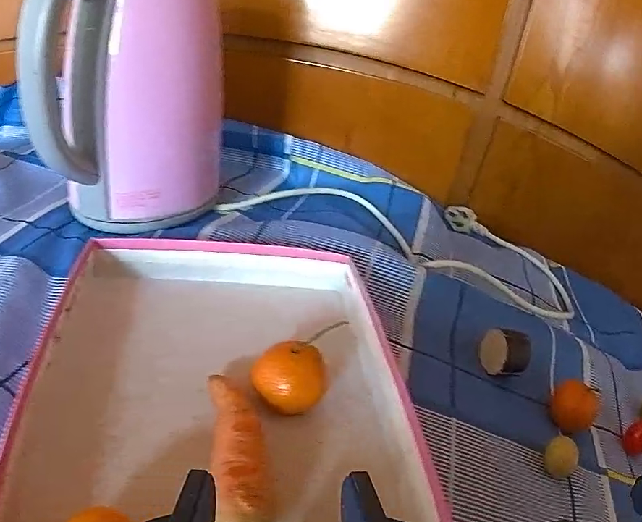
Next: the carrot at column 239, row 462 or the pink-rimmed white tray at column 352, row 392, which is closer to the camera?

That would be the carrot.

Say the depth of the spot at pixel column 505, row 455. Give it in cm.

I'd estimate 23.7cm.

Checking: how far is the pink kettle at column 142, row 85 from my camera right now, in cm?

That's 29.0cm.

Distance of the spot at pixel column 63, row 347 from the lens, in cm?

20.9cm from the camera.

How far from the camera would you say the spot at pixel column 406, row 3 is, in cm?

Somewhere near 42.3cm.

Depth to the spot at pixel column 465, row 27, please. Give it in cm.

42.3cm from the camera.

